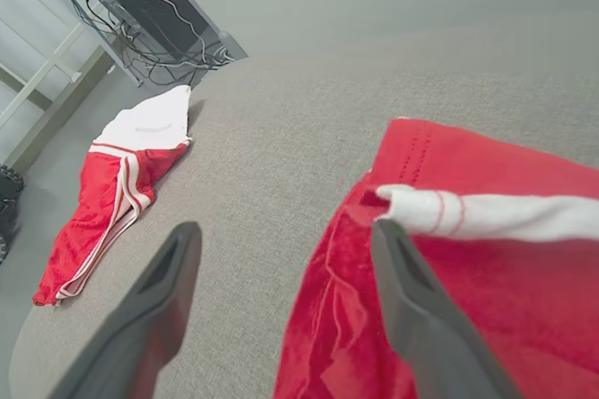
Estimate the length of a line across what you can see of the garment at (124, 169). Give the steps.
Actual size ≈ 28.0 cm
Opposite edges: (39, 305), (176, 87)
Size in pixels = √((176 - 39)² + (305 - 87)²) = 257 px
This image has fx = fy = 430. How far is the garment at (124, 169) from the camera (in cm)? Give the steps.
Distance = focal length × actual size / size in pixels = 430 × 28.0 / 257 = 46.8 cm
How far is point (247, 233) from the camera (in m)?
0.315
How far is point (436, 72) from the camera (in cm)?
32.8
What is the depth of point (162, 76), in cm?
186.3
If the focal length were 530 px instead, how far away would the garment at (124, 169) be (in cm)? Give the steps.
Distance = focal length × actual size / size in pixels = 530 × 28.0 / 257 = 57.7 cm
